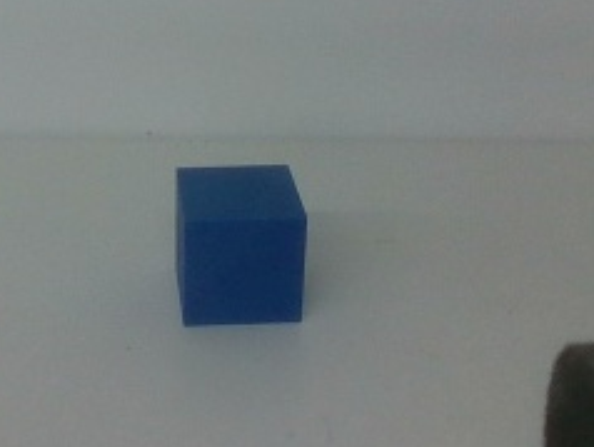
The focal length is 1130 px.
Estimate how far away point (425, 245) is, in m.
0.526
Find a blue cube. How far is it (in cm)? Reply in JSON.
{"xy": [240, 208], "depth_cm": 44.7}
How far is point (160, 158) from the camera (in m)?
0.610
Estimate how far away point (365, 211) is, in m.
0.556
